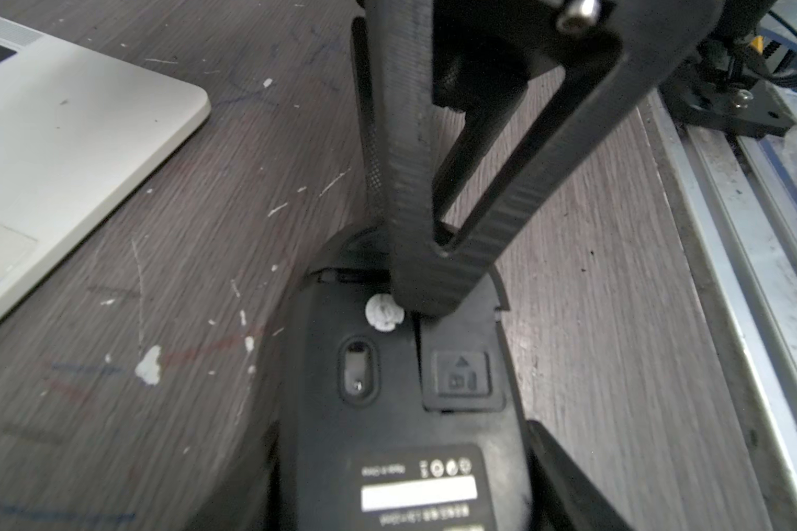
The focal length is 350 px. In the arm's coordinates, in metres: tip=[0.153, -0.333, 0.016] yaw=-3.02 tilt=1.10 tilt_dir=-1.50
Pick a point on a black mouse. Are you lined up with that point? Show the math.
Black mouse: at (393, 377)
Spot straight below the gripper: (398, 442)
Gap right in the image ≈ -0.004 m
Gap up in the image ≈ 0.009 m
Image right, in the arm's axes = (cos(yaw), sin(yaw)) = (cos(-3.02), sin(-3.02)) = (-0.993, -0.121)
Image up, in the arm's axes = (-sin(yaw), cos(yaw)) = (0.121, -0.993)
Move = gap right · image right + gap up · image up = -0.004 · (-0.993, -0.121) + 0.009 · (0.121, -0.993) = (0.005, -0.008) m
Goal = tip + move = (0.153, -0.333) + (0.005, -0.008) = (0.158, -0.341) m
Distance to move = √(0.005² + (-0.008)²) = 0.009 m
Lined up (within 0.02 m)? 0.009 < 0.02, so yes
